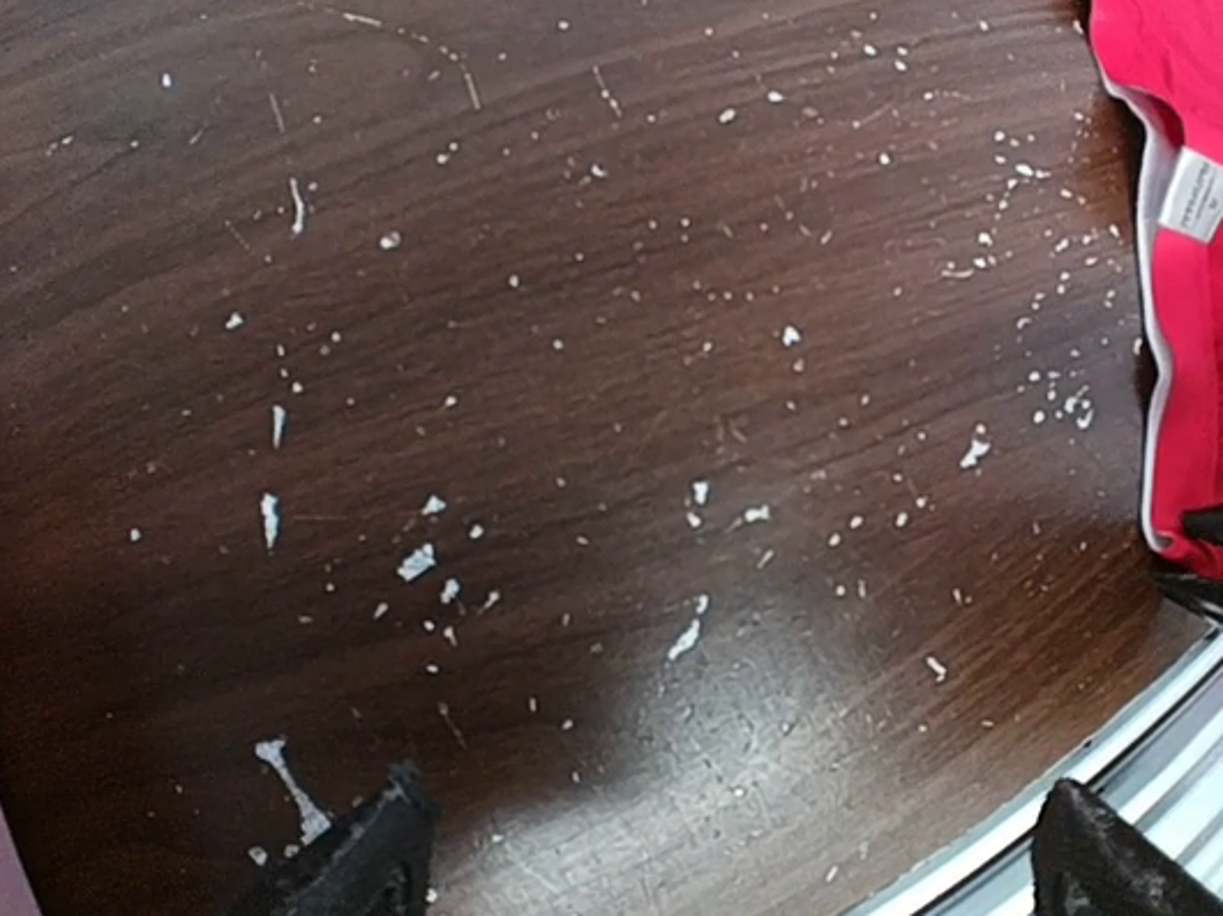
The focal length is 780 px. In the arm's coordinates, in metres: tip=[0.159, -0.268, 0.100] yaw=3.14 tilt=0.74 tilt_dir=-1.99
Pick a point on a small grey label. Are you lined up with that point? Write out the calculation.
Small grey label: pixel (1203, 185)
Going straight down, the gripper lands at: (608, 730)
Offset right in the image ~ 0.217 m
Offset up in the image ~ 0.180 m
Image right, in the arm's axes = (cos(yaw), sin(yaw)) = (cos(3.14), sin(3.14)) = (-1.000, 0.002)
Image up, in the arm's axes = (-sin(yaw), cos(yaw)) = (-0.002, -1.000)
Move = offset right * image right + offset up * image up = 0.217 * (-1.000, 0.002) + 0.180 * (-0.002, -1.000) = (-0.217, -0.180) m
Goal = tip + move = (0.159, -0.268) + (-0.217, -0.180) = (-0.058, -0.448) m
Length of the move = sqrt((-0.217)**2 + (-0.180)**2) = 0.282 m
Lined up (within 0.02 m)? 0.282 >= 0.02, so no
